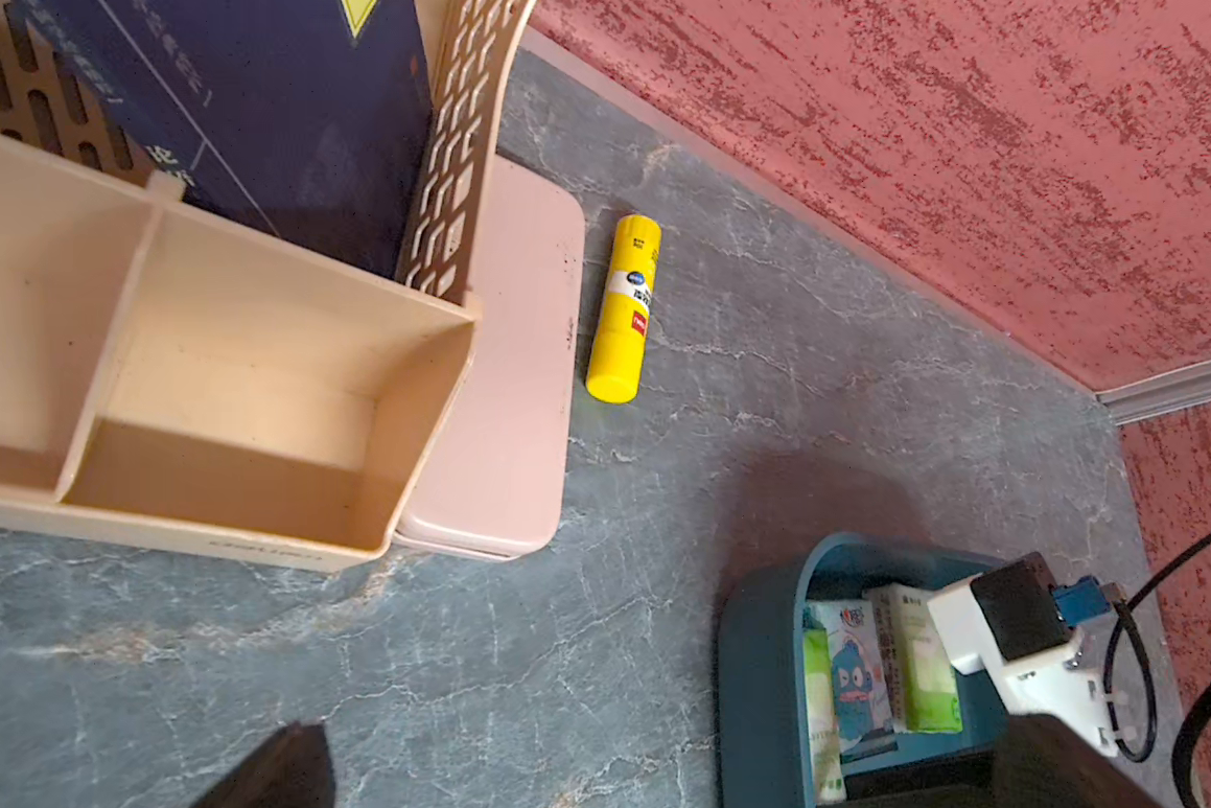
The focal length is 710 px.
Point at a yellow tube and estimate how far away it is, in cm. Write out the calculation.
Position in the image: (636, 239)
Edge pixels: (609, 401), (641, 216)
Apparent size = √((641 - 609)² + (401 - 216)²) = 188 px
True size ≈ 9.8 cm
Depth = focal length · true size / apparent size = 710 · 9.8 / 188 = 37.0 cm
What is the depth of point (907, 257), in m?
0.64
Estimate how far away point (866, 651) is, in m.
0.38
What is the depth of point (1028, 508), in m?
0.62
